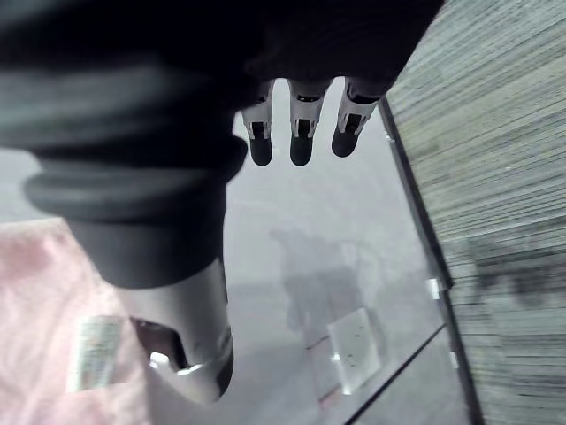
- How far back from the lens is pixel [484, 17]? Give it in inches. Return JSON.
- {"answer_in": 20.5}
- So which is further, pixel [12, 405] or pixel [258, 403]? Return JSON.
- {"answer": "pixel [258, 403]"}
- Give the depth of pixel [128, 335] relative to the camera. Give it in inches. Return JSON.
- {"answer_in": 9.0}
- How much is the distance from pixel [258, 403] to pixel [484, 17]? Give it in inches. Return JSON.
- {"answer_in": 30.6}
